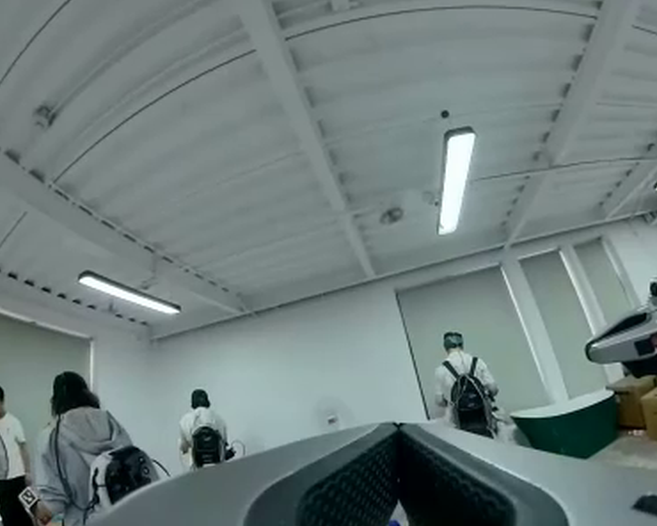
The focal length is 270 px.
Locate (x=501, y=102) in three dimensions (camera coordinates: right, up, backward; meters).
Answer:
(1.166, 1.220, -1.538)

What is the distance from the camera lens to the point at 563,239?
312.9 cm

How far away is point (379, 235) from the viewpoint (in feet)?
10.032

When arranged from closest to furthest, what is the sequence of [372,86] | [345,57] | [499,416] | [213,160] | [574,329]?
[345,57]
[372,86]
[213,160]
[499,416]
[574,329]

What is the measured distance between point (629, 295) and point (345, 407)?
4.687 metres

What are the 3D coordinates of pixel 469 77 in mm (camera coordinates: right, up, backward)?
(824, 1236, -1401)

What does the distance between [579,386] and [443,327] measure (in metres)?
2.156

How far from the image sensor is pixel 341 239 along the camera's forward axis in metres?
3.036

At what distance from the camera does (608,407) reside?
5.329 ft

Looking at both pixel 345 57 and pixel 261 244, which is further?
pixel 261 244

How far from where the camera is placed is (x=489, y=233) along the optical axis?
128.76 inches

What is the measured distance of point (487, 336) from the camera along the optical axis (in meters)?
3.093

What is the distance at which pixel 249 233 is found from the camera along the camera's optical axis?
2.709 meters

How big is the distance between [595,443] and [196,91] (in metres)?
4.477

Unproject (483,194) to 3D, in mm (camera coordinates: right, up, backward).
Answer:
(1627, 784, -2538)

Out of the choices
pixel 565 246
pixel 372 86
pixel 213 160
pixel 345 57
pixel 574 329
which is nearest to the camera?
pixel 345 57

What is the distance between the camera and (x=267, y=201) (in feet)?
7.678

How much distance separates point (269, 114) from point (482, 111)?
4.813 ft

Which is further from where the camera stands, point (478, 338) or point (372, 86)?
point (478, 338)

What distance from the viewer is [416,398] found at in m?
2.962

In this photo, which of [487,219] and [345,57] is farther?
[487,219]

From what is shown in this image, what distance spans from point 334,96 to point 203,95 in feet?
2.498

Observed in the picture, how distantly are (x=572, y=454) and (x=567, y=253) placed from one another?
2.905 meters
